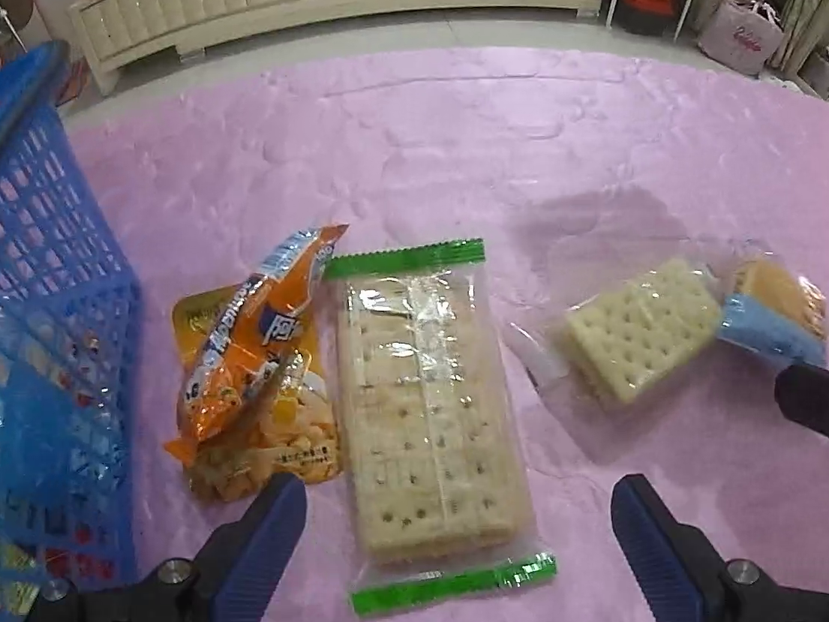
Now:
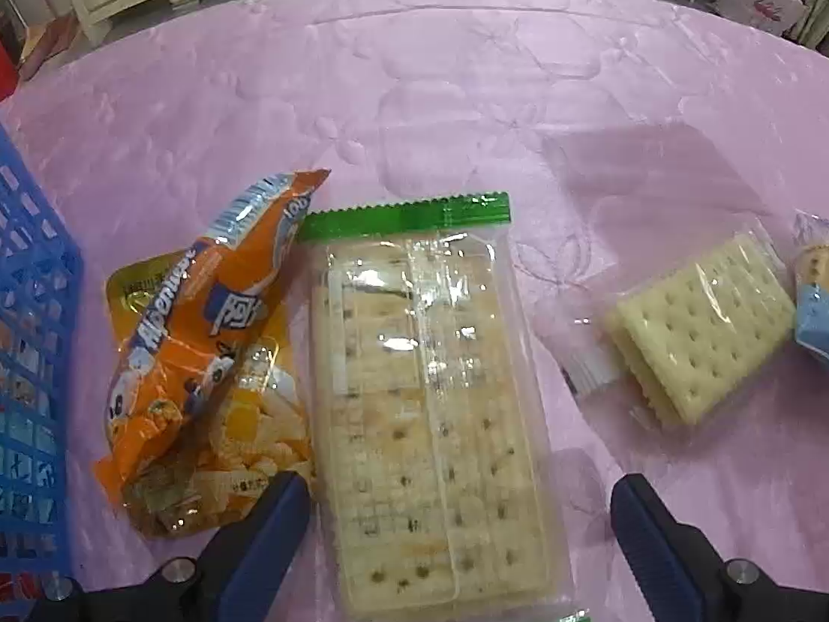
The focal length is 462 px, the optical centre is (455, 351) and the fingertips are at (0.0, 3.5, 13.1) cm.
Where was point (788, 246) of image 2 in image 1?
[725, 263]
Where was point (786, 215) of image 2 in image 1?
[725, 239]
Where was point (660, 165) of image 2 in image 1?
[612, 206]
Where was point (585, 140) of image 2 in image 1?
[548, 191]
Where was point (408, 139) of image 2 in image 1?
[406, 197]
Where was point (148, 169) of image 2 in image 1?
[195, 218]
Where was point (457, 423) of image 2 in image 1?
[445, 405]
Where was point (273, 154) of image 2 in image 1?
[299, 209]
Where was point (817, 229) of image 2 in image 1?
[750, 248]
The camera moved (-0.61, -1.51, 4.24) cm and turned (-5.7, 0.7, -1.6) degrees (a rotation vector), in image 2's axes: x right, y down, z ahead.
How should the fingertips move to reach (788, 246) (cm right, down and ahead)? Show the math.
In image 1: (725, 263)
Lens distortion: too large to triangulate
Depth by eye ≈ 15.6 cm
Right of the camera ≈ 14.3 cm
Down from the camera ≈ -4.5 cm
Offset = (right, down, depth) - fingertips = (14.3, -4.5, 15.6) - (0.0, 3.5, 13.1) = (14.3, -8.0, 2.5) cm
Between the fingers? no
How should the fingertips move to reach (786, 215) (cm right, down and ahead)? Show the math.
In image 1: (725, 239)
Lens distortion: too large to triangulate
Depth by eye ≈ 16.3 cm
Right of the camera ≈ 15.0 cm
Down from the camera ≈ -6.1 cm
Offset = (right, down, depth) - fingertips = (15.0, -6.1, 16.3) - (0.0, 3.5, 13.1) = (15.0, -9.6, 3.2) cm
Between the fingers? no
